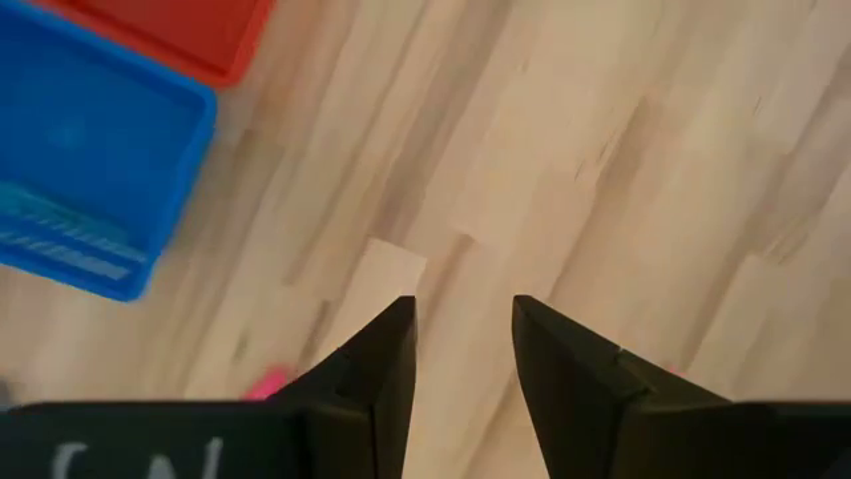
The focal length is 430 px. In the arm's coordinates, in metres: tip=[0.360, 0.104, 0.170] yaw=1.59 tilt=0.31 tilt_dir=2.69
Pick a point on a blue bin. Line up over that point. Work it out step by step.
Blue bin: at (79, 159)
Going straight down, the gripper lands at: (407, 251)
Gap right in the picture ≈ -0.190 m
Gap up in the picture ≈ 0.058 m
Picture right, in the arm's axes = (cos(yaw), sin(yaw)) = (cos(1.59), sin(1.59)) = (-0.019, 1.000)
Picture up, in the arm's axes = (-sin(yaw), cos(yaw)) = (-1.000, -0.019)
Move = gap right × picture right + gap up × picture up = -0.190 × (-0.019, 1.000) + 0.058 × (-1.000, -0.019) = (-0.054, -0.191) m
New position = tip + move = (0.360, 0.104) + (-0.054, -0.191) = (0.306, -0.087) m
Distance to move = √((-0.054)² + (-0.191)²) = 0.198 m
Lined up to begin with (within 0.02 m)? 0.198 ≥ 0.02, so no
